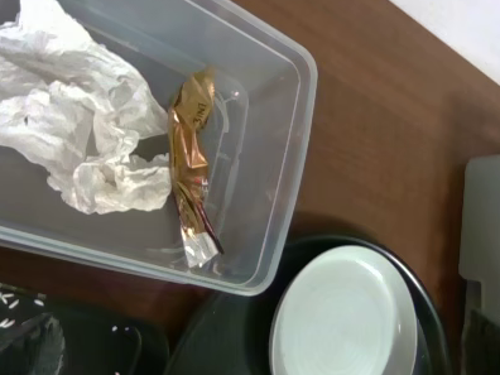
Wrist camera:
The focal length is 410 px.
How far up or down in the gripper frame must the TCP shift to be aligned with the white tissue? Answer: 15 mm up
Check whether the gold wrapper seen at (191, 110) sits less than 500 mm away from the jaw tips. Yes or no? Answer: yes
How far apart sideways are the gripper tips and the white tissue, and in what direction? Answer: 143 mm to the left
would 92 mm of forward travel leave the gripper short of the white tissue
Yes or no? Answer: yes
